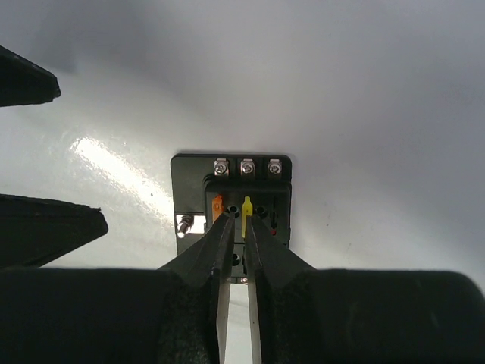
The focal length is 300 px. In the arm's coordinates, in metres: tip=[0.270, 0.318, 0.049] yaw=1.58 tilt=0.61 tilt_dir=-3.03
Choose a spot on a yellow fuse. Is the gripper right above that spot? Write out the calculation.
Yellow fuse: at (246, 206)
Where the gripper would land: (237, 206)
Offset right in the image ≈ 0.005 m
Offset up in the image ≈ 0.002 m
Image right, in the arm's axes = (cos(yaw), sin(yaw)) = (cos(1.58), sin(1.58)) = (-0.009, 1.000)
Image up, in the arm's axes = (-sin(yaw), cos(yaw)) = (-1.000, -0.009)
Move = offset right * image right + offset up * image up = 0.005 * (-0.009, 1.000) + 0.002 * (-1.000, -0.009) = (-0.002, 0.005) m
Target = tip + move = (0.270, 0.318) + (-0.002, 0.005) = (0.268, 0.323) m
Distance to move = sqrt((-0.002)^2 + 0.005^2) = 0.005 m
Lined up (within 0.02 m)? 0.005 < 0.02, so yes
